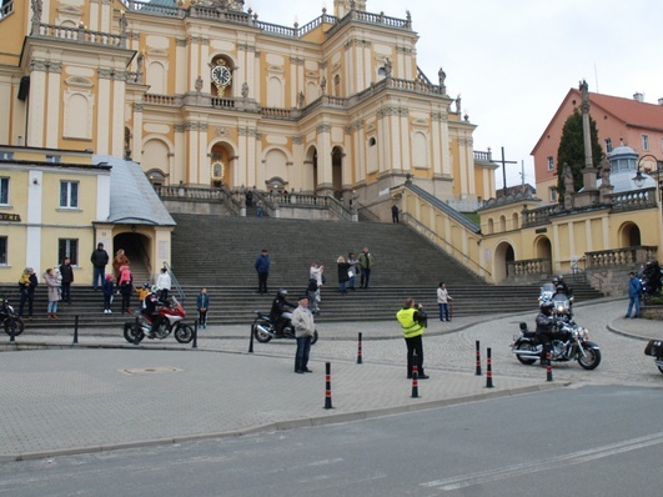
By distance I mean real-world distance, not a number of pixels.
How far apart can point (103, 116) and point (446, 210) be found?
1971cm

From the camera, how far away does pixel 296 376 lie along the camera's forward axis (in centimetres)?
1454

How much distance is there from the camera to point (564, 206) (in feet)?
118

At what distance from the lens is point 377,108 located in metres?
54.9

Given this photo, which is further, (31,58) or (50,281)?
(31,58)

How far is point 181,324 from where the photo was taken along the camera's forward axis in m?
20.0

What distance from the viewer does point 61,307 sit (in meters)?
24.1

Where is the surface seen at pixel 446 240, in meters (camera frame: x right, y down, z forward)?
(6.33, -0.45, 40.95)

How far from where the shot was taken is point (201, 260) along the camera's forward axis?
31.9 metres

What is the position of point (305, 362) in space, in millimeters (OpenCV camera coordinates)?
(-514, 2259, 14886)

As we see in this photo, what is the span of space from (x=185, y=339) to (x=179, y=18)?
146 ft

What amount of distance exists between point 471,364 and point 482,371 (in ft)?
3.80

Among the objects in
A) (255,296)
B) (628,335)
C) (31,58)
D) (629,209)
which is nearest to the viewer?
(628,335)

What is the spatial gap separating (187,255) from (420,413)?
2259 cm

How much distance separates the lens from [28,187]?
27.5 m

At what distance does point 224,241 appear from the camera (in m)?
34.7

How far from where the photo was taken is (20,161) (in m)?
27.6

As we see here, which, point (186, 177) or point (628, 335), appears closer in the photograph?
point (628, 335)

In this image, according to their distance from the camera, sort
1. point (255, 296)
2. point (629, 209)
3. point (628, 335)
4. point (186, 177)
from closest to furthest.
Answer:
1. point (628, 335)
2. point (255, 296)
3. point (629, 209)
4. point (186, 177)

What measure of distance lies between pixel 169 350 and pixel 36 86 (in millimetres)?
27771

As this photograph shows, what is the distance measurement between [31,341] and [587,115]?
33551mm

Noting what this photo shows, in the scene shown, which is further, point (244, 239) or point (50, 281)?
point (244, 239)

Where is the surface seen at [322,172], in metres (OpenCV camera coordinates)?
(-0.66, -5.79, 57.35)
